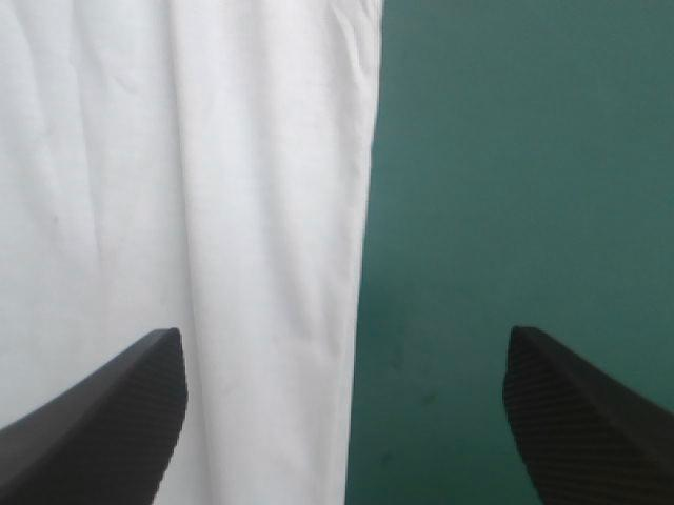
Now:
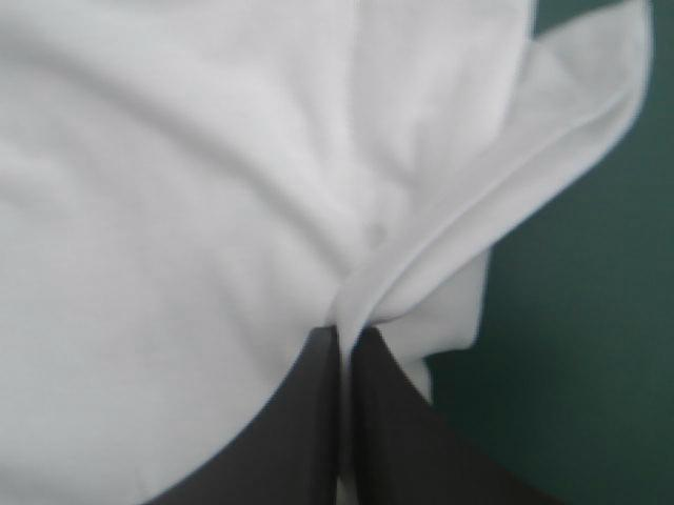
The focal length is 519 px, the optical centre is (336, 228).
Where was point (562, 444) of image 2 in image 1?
[448, 317]
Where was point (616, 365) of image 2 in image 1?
[488, 264]
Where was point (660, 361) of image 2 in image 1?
[516, 262]
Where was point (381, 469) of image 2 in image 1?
on the gripper
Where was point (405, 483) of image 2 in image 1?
on the gripper
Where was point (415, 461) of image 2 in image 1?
on the gripper
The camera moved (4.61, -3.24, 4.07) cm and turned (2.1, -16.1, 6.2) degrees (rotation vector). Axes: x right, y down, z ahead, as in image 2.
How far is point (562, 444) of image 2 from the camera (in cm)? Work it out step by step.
Same point in image 1: (448, 317)
Lens distortion: small
With the camera's turn undone = (448, 317) rotated by (-2.1, 16.1, -6.2) degrees = (628, 325)
Parallax in y = 325 - 444 = -119 px
Pixels from centre = 325 - 228 = 97 px
Depth = (focal length * move down - pixels from centre * move ahead) / parallax = (519 * (-3.24) - 97 * 4.07) / (-119) = (-1681.56 - 394.79) / (-119) = -2076.35 / (-119) = 17.4 cm
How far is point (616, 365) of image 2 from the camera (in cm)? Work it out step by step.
Same point in image 1: (488, 264)
Lens distortion: small
With the camera's turn undone = (488, 264) rotated by (-2.1, 16.1, -6.2) degrees = (671, 262)
Parallax in y = 262 - 365 = -103 px
Pixels from centre = 262 - 228 = 34 px
Depth = (focal length * move down - pixels from centre * move ahead) / parallax = (519 * (-3.24) - 34 * 4.07) / (-103) = (-1681.56 - 138.38) / (-103) = -1819.94 / (-103) = 17.7 cm
